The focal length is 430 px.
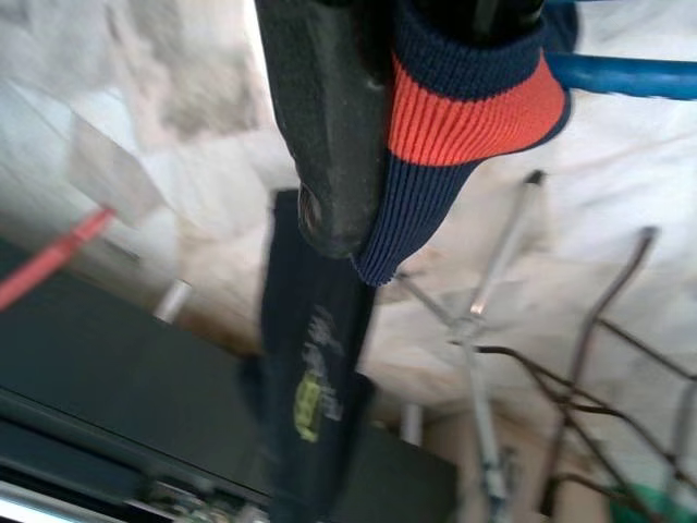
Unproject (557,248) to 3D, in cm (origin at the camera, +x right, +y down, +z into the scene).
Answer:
(49.4, -4.6, 103.8)

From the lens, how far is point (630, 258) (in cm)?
103.0

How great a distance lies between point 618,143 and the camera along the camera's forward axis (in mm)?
854

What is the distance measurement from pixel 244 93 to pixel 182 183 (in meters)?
0.333

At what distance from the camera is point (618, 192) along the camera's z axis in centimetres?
91.7

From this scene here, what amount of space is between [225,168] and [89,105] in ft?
1.116

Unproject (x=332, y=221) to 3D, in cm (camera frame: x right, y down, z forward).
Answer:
(-0.3, -0.8, 7.2)

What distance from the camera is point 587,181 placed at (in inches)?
35.86

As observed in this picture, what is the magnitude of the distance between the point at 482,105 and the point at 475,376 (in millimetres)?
800

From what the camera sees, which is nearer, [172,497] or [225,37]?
[225,37]

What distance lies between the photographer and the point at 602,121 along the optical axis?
835mm

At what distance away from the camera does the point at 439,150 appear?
65 millimetres

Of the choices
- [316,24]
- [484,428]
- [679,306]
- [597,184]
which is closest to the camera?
[316,24]

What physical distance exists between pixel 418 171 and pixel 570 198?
3.297 ft

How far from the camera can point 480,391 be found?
78.1cm

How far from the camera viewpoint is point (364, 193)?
0.220 ft

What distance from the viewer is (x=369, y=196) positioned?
0.222 feet

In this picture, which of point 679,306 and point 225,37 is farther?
point 679,306

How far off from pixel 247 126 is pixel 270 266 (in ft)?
2.019

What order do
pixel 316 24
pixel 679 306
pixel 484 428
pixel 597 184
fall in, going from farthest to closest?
pixel 679 306
pixel 597 184
pixel 484 428
pixel 316 24

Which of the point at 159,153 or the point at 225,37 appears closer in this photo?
the point at 225,37

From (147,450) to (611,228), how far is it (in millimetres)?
1178

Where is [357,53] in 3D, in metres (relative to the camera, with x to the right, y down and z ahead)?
(0.001, -0.033, 0.066)
